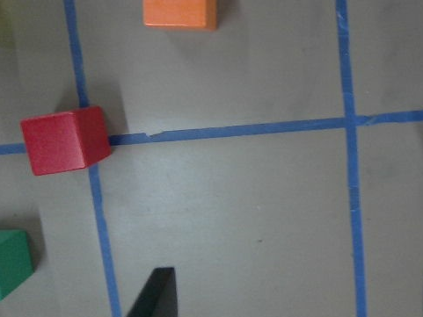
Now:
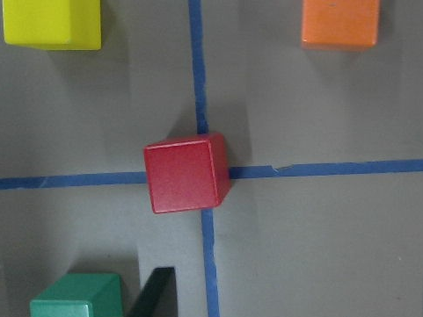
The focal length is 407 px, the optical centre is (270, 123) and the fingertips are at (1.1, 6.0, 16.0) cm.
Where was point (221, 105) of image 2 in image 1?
[98, 82]
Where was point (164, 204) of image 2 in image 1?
[42, 167]
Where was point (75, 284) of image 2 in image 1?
out of view
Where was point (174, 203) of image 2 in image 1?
[50, 166]
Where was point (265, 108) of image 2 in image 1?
[135, 83]
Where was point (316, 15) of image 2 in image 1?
[152, 2]
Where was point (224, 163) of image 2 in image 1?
[104, 132]
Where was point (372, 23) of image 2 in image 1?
[201, 8]
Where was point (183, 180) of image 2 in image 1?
[55, 147]
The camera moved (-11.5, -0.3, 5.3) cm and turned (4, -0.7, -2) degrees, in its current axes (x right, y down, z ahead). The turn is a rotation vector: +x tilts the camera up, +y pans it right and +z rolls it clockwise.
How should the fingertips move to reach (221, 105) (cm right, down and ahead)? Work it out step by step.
Match in image 1: (98, 82)
Lens distortion: small
With the camera's turn undone = (98, 82) rotated by (-4, 0.7, 2) degrees = (106, 105)
Shift in x = 106 - 221 = -115 px
Pixels from centre = 106 - 270 = -164 px
Depth = (focal length * move right - pixels from centre * move ahead) / shift = (407 * (-11.5) - (-164) * 5.3) / (-115) = (-4680.5 - (-869.2)) / (-115) = -3811.3 / (-115) = 33.1 cm
Right of the camera = (x - centre x) * depth / focal length = (221 - 270) * 33.1 / 407 = -4.0 cm
Down from the camera = (y - centre y) * depth / focal length = (105 - 123) * 33.1 / 407 = -1.5 cm
From the fingertips = (right, down, depth) - fingertips = (-4.0, -1.5, 33.1) - (1.1, 6.0, 16.0) = (-5.1, -7.5, 17.1) cm
Between the fingers? no
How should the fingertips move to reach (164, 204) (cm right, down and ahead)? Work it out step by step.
Match in image 1: (42, 167)
Lens distortion: small
With the camera's turn undone = (42, 167) rotated by (-4, 0.7, 2) degrees = (45, 188)
Shift in x = 45 - 164 = -119 px
Pixels from centre = 45 - 270 = -225 px
Depth = (focal length * move right - pixels from centre * move ahead) / shift = (407 * (-11.5) - (-225) * 5.3) / (-119) = (-4680.5 - (-1192.5)) / (-119) = -3488 / (-119) = 29.3 cm
Right of the camera = (x - centre x) * depth / focal length = (164 - 270) * 29.3 / 407 = -7.6 cm
Down from the camera = (y - centre y) * depth / focal length = (204 - 123) * 29.3 / 407 = 5.8 cm
From the fingertips = (right, down, depth) - fingertips = (-7.6, 5.8, 29.3) - (1.1, 6.0, 16.0) = (-8.7, -0.2, 13.3) cm
Between the fingers? no
